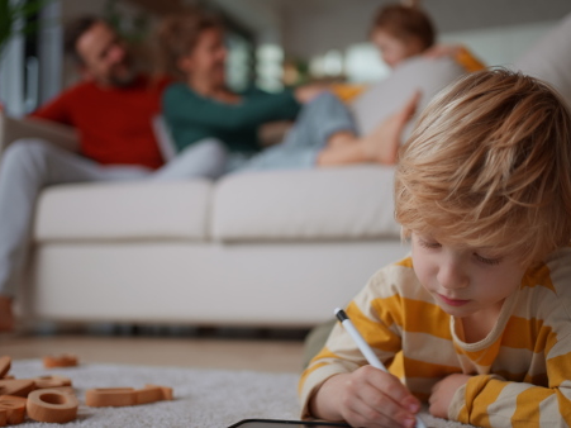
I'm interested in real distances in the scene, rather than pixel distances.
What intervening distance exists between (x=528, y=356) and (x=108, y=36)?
6.80ft

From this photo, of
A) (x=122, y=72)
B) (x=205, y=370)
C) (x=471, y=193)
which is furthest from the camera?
(x=122, y=72)

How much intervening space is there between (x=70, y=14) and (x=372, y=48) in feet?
12.7

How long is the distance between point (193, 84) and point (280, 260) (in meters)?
1.06

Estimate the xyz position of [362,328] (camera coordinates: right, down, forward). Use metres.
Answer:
(0.09, 0.14, 0.80)

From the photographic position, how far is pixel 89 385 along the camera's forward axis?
3.40 ft

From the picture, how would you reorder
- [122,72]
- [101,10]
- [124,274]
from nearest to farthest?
[124,274]
[122,72]
[101,10]

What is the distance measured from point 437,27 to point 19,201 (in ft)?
18.6

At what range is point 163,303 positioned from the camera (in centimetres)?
171

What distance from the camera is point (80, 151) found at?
2.37 meters

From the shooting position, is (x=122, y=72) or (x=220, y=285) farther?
(x=122, y=72)

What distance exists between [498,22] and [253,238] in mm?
5625

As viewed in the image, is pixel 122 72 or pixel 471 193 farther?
pixel 122 72

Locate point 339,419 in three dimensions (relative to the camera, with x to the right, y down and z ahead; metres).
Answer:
(0.06, 0.23, 0.73)

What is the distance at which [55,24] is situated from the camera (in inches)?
130

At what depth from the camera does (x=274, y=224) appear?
5.17ft

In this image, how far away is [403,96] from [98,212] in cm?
90

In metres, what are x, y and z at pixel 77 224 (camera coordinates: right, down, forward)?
(-0.55, 0.03, 1.79)

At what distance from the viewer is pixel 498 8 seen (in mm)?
6483

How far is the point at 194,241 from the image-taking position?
1698mm

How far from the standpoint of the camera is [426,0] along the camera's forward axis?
6655 mm

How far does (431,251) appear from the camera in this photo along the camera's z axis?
25.6 inches

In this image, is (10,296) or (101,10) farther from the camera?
(101,10)
